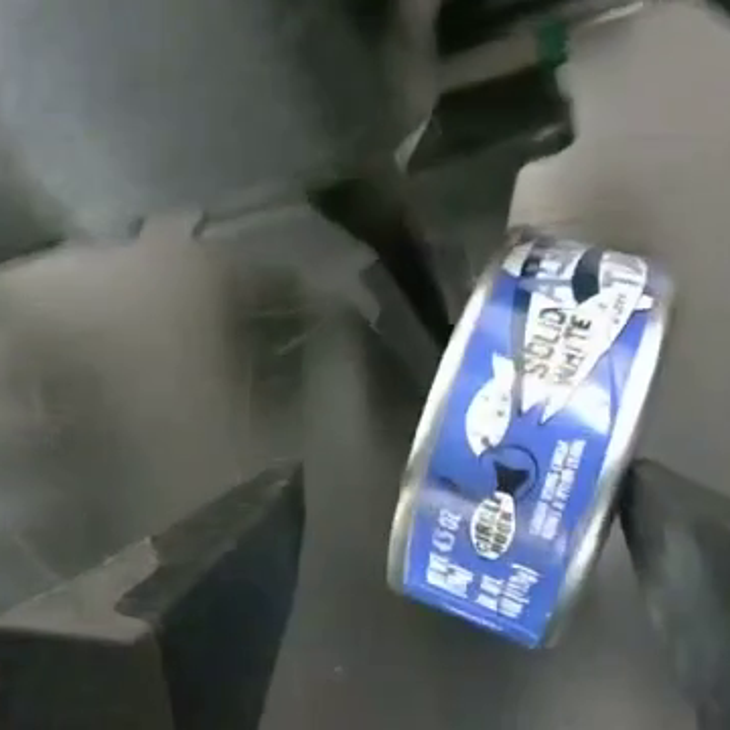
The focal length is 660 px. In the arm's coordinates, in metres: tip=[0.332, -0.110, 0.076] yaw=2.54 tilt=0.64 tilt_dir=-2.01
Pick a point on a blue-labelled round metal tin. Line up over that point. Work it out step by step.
Blue-labelled round metal tin: at (532, 434)
Where the gripper would land: (465, 485)
Offset right in the image ≈ 0.011 m
Offset up in the image ≈ 0.007 m
Image right, in the arm's axes = (cos(yaw), sin(yaw)) = (cos(2.54), sin(2.54)) = (-0.824, 0.566)
Image up, in the arm's axes = (-sin(yaw), cos(yaw)) = (-0.566, -0.824)
Move = offset right × image right + offset up × image up = 0.011 × (-0.824, 0.566) + 0.007 × (-0.566, -0.824) = (-0.013, 0.000) m
Goal = tip + move = (0.332, -0.110) + (-0.013, 0.000) = (0.319, -0.110) m
Length of the move = √((-0.013)² + 0.000²) = 0.013 m
Lined up before moving (within 0.02 m)? 0.013 < 0.02, so yes
